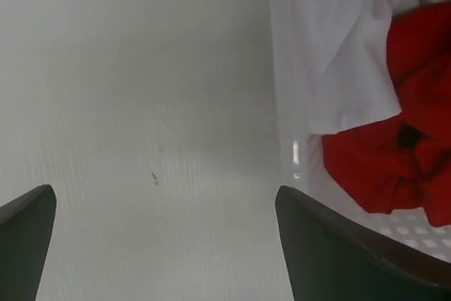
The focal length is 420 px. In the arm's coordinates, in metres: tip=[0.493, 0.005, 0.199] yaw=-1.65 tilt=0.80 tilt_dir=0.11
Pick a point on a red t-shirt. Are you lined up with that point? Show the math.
Red t-shirt: at (448, 114)
Where the gripper would land, going straight down: (209, 151)
Error right in the picture ≈ 0.128 m
Error up in the picture ≈ 0.030 m
Picture right, in the arm's axes = (cos(yaw), sin(yaw)) = (cos(-1.65), sin(-1.65)) = (-0.079, -0.997)
Picture up, in the arm's axes = (-sin(yaw), cos(yaw)) = (0.997, -0.079)
Move = error right * picture right + error up * picture up = 0.128 * (-0.079, -0.997) + 0.030 * (0.997, -0.079) = (0.020, -0.130) m
Goal = tip + move = (0.493, 0.005) + (0.020, -0.130) = (0.513, -0.125) m
Length of the move = sqrt(0.020^2 + (-0.130)^2) = 0.132 m
Lined up (within 0.02 m)? 0.132 >= 0.02, so no
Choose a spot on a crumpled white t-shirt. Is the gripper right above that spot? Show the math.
Crumpled white t-shirt: at (351, 6)
Where the gripper would land, going straight down: (209, 151)
Error right in the picture ≈ 0.079 m
Error up in the picture ≈ 0.083 m
Picture right, in the arm's axes = (cos(yaw), sin(yaw)) = (cos(-1.65), sin(-1.65)) = (-0.079, -0.997)
Picture up, in the arm's axes = (-sin(yaw), cos(yaw)) = (0.997, -0.079)
Move = error right * picture right + error up * picture up = 0.079 * (-0.079, -0.997) + 0.083 * (0.997, -0.079) = (0.077, -0.085) m
Goal = tip + move = (0.493, 0.005) + (0.077, -0.085) = (0.570, -0.080) m
Length of the move = sqrt(0.077^2 + (-0.085)^2) = 0.115 m
Lined up (within 0.02 m)? 0.115 >= 0.02, so no
